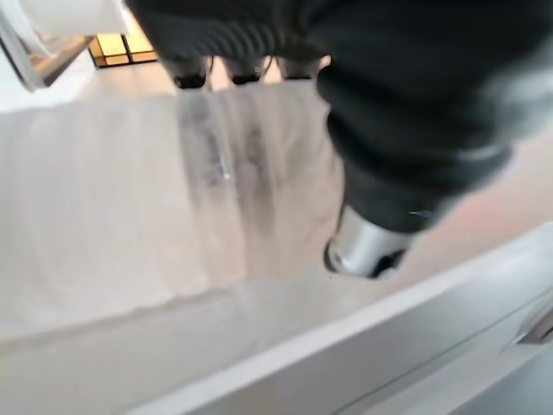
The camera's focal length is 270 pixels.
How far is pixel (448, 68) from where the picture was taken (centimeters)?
4.4cm
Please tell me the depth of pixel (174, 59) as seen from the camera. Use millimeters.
92mm
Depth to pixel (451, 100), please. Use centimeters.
4.8cm
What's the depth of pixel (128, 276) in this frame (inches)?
4.2in
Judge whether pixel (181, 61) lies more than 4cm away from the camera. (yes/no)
yes
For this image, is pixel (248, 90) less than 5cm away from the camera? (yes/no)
no
